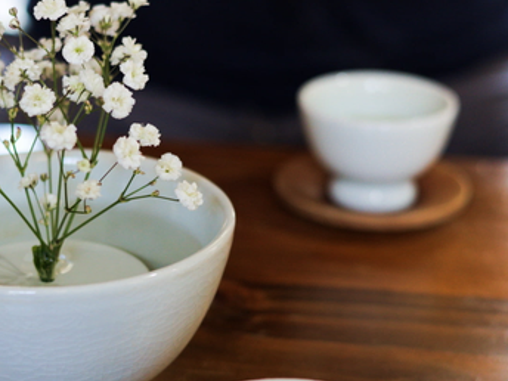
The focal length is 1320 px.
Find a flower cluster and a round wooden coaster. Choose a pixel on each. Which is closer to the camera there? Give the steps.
Flower cluster: at (53, 114), depth ≈ 46.1 cm
Round wooden coaster: at (423, 214), depth ≈ 62.4 cm
Compare the depths: 46.1 < 62.4
Closer to the camera: flower cluster
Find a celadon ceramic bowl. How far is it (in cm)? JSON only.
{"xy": [45, 324], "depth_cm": 40.2}
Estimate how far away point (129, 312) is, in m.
0.409
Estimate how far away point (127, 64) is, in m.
0.421
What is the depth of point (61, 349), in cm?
40.9
